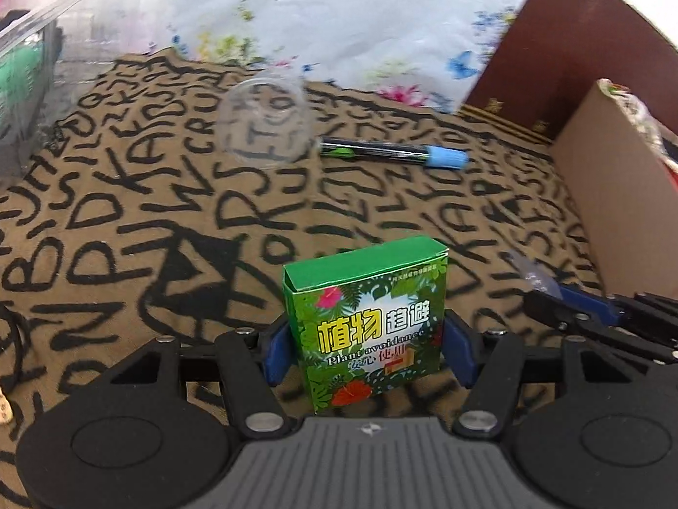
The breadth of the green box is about 5.4 centimetres.
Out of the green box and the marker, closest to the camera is the green box.
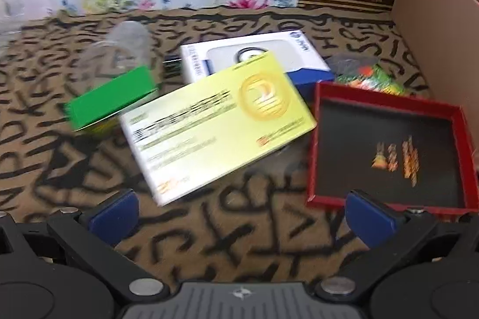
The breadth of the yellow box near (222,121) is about 6.4 centimetres.
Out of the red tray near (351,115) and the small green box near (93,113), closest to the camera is the small green box.
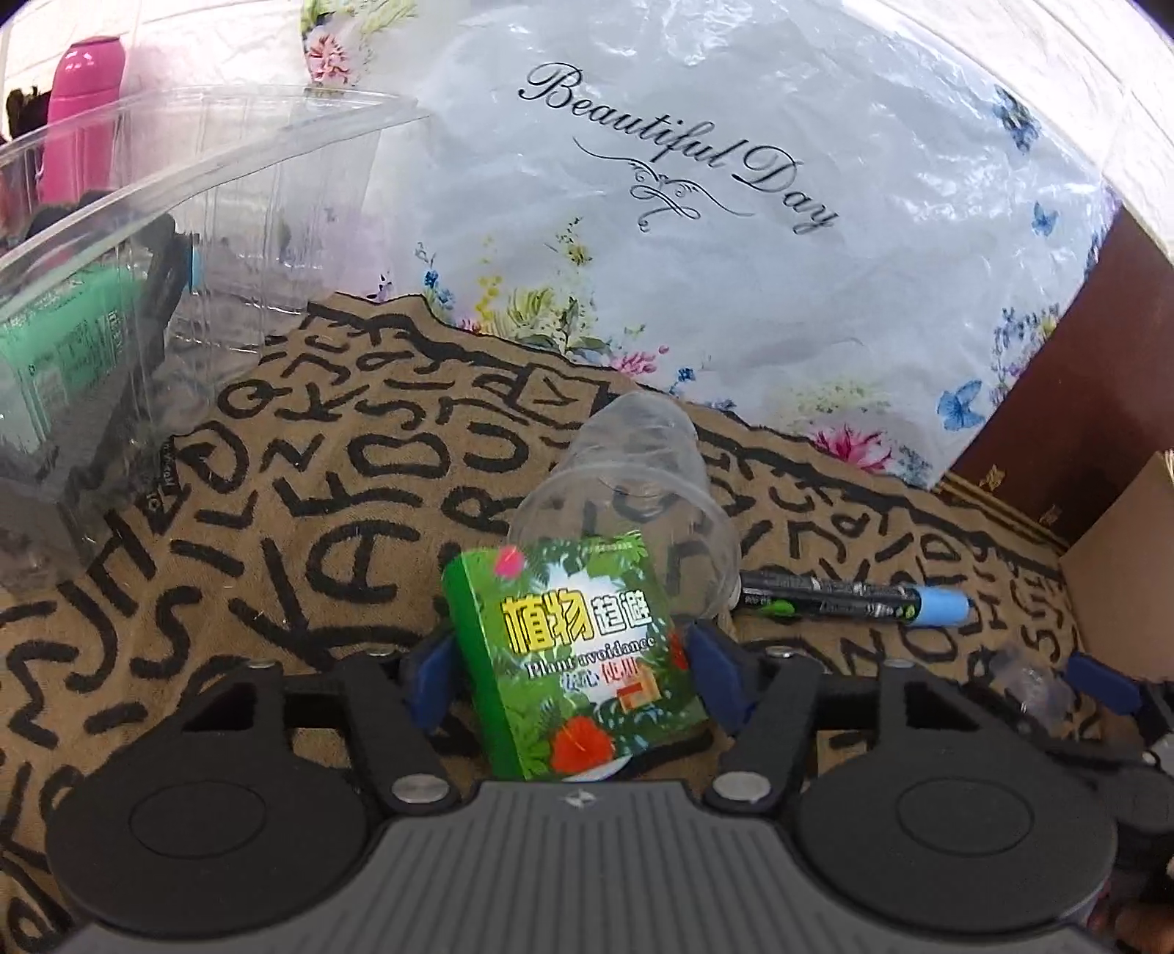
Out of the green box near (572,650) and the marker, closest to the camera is the green box.
